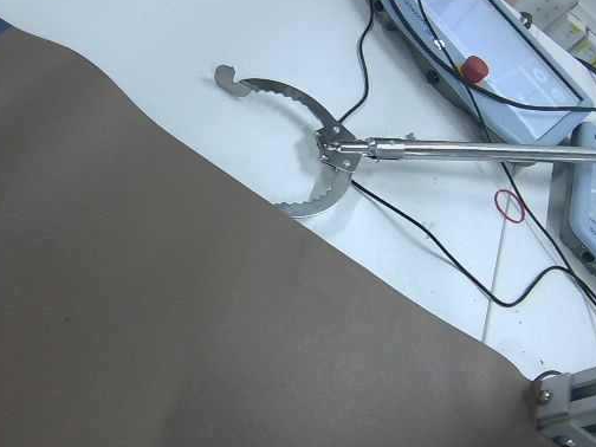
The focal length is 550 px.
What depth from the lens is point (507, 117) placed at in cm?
63.2

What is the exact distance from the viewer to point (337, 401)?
26.9 centimetres

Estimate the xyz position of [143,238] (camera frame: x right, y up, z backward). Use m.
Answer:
(-0.074, -0.007, -0.262)

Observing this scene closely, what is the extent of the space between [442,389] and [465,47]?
490mm

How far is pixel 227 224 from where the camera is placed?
0.945ft

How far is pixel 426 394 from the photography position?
0.296 m

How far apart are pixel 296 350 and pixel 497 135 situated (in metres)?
0.443

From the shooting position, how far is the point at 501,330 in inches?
19.89

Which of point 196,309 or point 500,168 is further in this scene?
point 500,168

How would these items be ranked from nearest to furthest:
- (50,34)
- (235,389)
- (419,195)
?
(235,389) < (50,34) < (419,195)

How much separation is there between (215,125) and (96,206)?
8.47 inches

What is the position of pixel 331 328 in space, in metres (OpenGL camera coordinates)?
(0.018, -0.055, -0.288)

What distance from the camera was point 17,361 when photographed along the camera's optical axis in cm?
21.2

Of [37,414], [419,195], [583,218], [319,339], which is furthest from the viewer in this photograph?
[583,218]

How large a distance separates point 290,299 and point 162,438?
0.093m

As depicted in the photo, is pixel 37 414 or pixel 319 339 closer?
pixel 37 414

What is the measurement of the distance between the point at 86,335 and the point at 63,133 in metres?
0.103

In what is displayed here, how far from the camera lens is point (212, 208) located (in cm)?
28.8

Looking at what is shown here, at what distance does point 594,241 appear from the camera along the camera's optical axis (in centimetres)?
59.3

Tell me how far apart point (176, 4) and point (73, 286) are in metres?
0.356

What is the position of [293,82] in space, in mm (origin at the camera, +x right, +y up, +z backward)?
(-4, 137, -534)

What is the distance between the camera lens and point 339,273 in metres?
0.307

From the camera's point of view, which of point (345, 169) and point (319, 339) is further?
point (345, 169)
